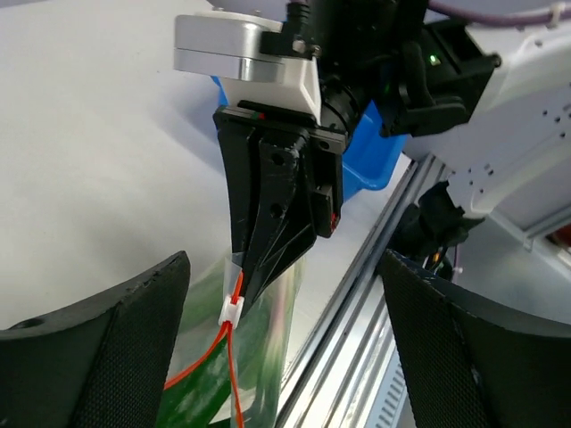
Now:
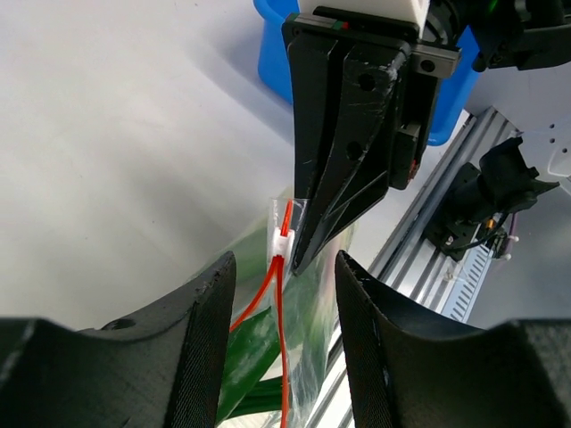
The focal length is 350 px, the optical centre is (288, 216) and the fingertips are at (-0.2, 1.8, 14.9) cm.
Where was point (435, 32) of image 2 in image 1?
[339, 114]
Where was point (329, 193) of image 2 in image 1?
[260, 246]
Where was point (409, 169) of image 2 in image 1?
[330, 221]
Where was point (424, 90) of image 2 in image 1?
[327, 161]
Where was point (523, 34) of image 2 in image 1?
[407, 113]
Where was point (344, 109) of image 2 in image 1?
[265, 178]
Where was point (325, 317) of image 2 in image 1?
[276, 354]
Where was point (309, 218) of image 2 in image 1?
[244, 268]
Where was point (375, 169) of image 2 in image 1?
[302, 222]
